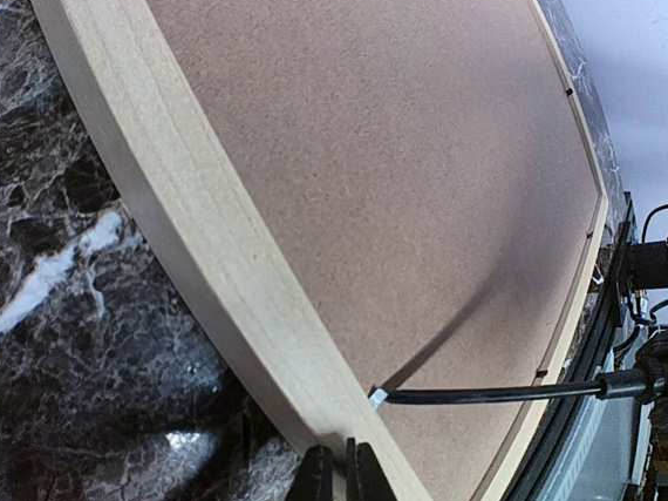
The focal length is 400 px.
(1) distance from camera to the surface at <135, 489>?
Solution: 0.081 m
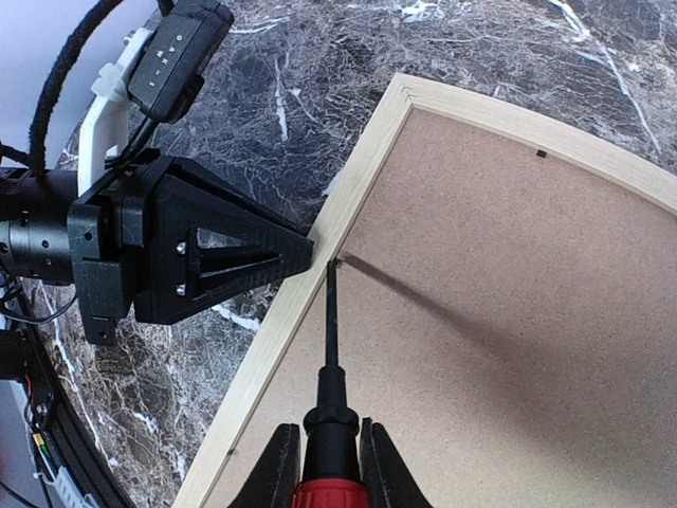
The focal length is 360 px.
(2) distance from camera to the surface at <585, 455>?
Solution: 0.116 m
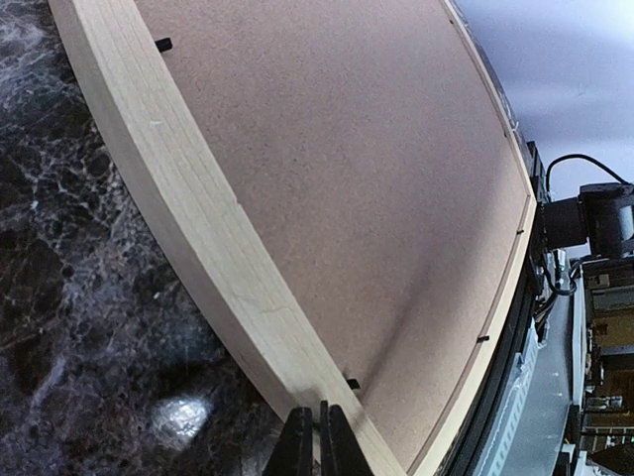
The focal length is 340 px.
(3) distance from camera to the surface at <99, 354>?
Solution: 0.080 m
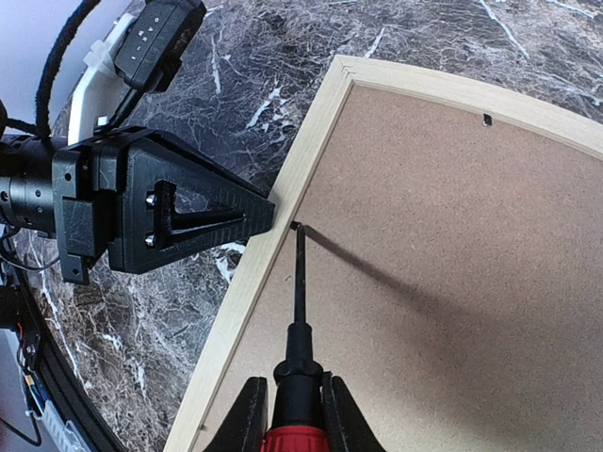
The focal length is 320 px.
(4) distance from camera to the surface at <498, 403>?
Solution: 0.120 m
